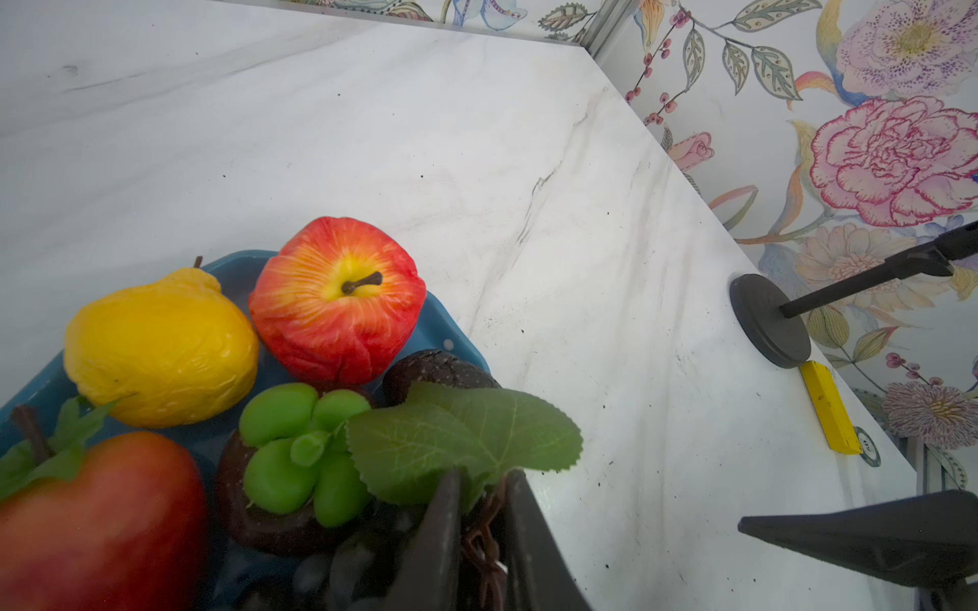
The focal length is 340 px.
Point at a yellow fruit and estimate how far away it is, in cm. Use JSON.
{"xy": [161, 346], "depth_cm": 11.2}
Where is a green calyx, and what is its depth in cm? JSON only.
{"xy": [293, 423], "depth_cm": 11.5}
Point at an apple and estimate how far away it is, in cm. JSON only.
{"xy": [337, 298], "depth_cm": 13.0}
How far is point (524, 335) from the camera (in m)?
0.256
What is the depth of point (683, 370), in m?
0.317
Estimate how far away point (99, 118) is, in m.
0.195
